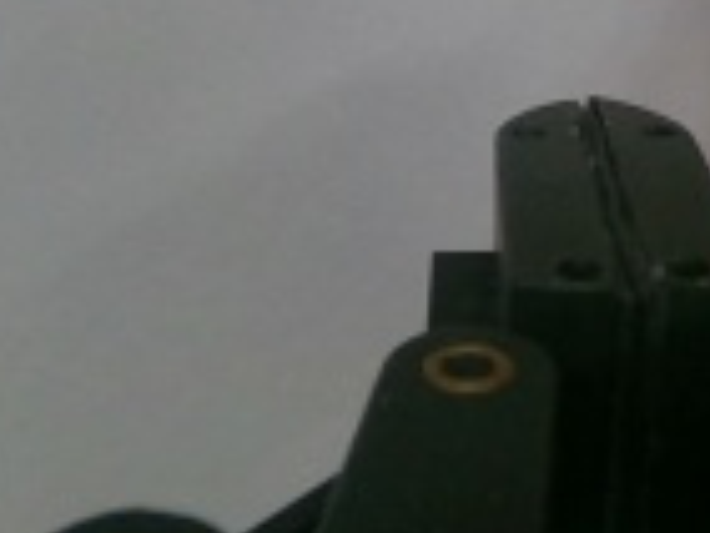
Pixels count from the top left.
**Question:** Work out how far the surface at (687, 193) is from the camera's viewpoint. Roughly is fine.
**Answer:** 8 centimetres

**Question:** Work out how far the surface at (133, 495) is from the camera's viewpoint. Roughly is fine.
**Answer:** 13 centimetres

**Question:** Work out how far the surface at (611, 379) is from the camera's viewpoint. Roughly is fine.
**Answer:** 8 centimetres

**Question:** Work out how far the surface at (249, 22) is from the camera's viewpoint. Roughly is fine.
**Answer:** 14 centimetres

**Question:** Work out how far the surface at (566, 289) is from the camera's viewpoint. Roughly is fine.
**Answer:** 7 centimetres

